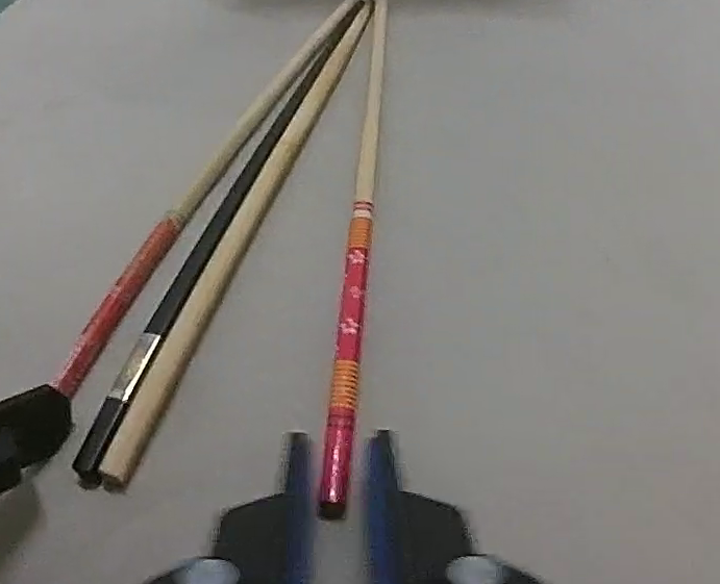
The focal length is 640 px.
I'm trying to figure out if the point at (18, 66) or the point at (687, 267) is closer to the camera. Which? Between the point at (18, 66) and the point at (687, 267), the one more in the foreground is the point at (687, 267).
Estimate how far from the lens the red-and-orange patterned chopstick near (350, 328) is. The range from the camera to the red-and-orange patterned chopstick near (350, 328) is 14.8 cm.
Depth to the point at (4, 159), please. The point at (4, 159) has a depth from the camera of 23.1 cm.
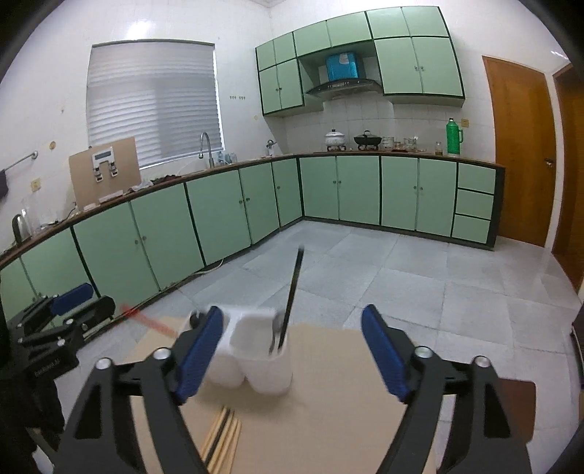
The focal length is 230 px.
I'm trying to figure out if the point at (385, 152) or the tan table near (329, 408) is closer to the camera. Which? Between the point at (385, 152) and the tan table near (329, 408), the one more in the foreground is the tan table near (329, 408).
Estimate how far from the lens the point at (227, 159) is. The range from the camera to the point at (227, 159) is 217.3 cm.
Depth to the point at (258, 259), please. The point at (258, 259) has a depth from the camera of 183.9 cm.
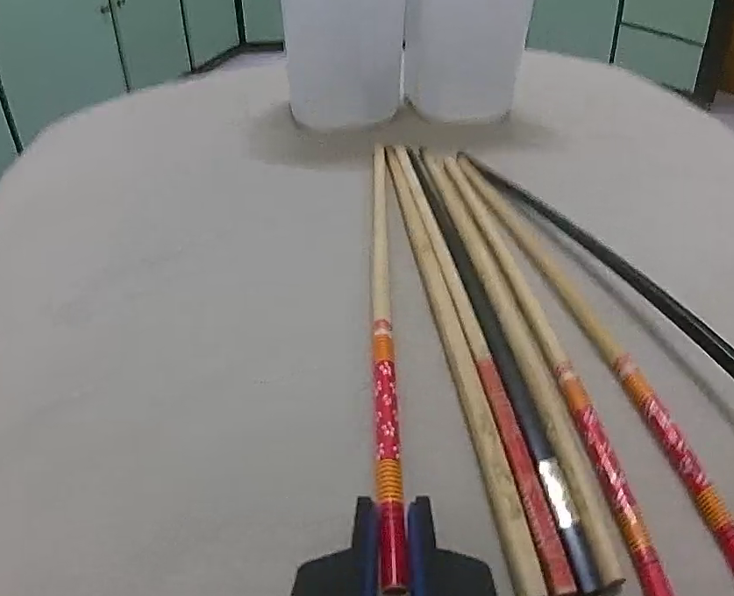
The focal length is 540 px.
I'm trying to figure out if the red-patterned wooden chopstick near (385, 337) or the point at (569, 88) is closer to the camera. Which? Between the red-patterned wooden chopstick near (385, 337) and the point at (569, 88), the one more in the foreground is the red-patterned wooden chopstick near (385, 337).
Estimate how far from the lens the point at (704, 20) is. The range from the camera to the point at (704, 20) is 162.5 cm.
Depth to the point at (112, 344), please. The point at (112, 344) has a depth from the camera of 18.6 cm.
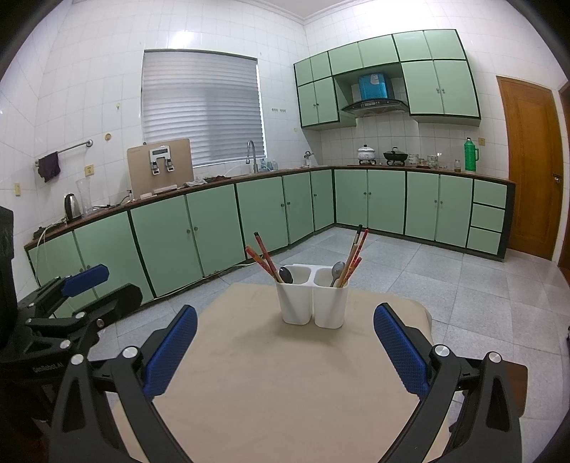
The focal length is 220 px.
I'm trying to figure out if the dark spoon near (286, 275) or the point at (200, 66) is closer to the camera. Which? Between the dark spoon near (286, 275) and the point at (200, 66), the one more in the foreground is the dark spoon near (286, 275).
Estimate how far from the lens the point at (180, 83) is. The range from the camera to the point at (180, 83) is 154.9 cm.
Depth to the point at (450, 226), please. The point at (450, 226) has a depth from the camera of 169.5 cm.
